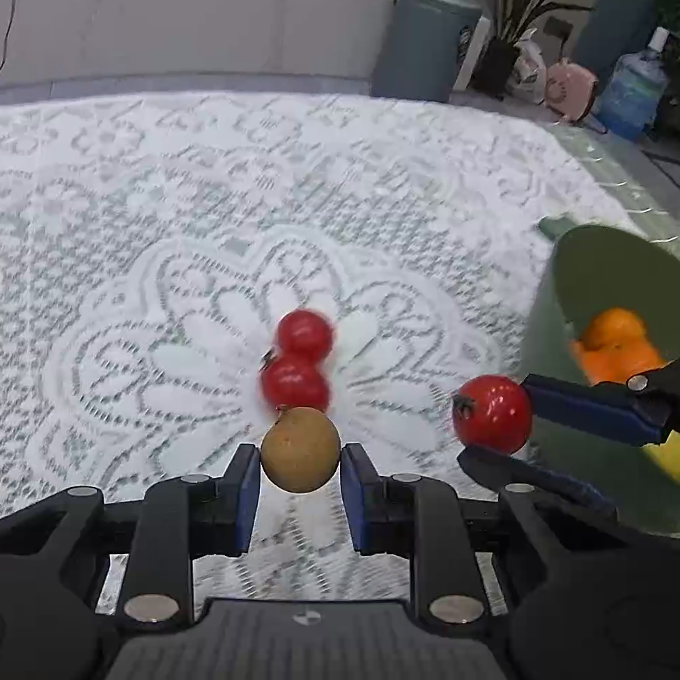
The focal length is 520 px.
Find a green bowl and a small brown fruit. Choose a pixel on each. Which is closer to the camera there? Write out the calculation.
Green bowl: pixel (599, 269), depth ≈ 29.2 cm
Small brown fruit: pixel (301, 448), depth ≈ 14.9 cm
Compare the depths: 14.9 < 29.2
Closer to the camera: small brown fruit
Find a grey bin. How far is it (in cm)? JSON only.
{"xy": [433, 24], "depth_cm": 122.5}
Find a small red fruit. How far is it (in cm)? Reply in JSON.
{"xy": [490, 414], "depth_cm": 16.5}
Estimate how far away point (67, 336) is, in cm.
25.0
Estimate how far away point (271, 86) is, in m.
1.403
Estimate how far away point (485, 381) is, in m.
0.172
